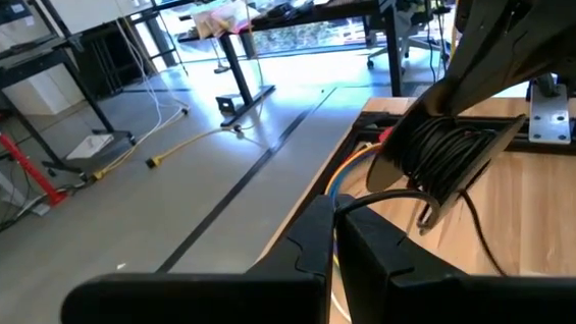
<question>In terms of depth, which comes first from the camera: the point at (59,88) or the point at (466,3)?</question>
<answer>The point at (466,3).</answer>
<question>Is it more than 1m from the camera to the point at (139,135)?</question>
<answer>Yep.</answer>
<question>Guess how far the point at (308,174) is from the lens. Answer in m.</question>
<answer>2.00m.</answer>
<question>What is the direct line distance between the point at (139,135) and the point at (454,152) in m?</question>
<answer>3.36m.</answer>
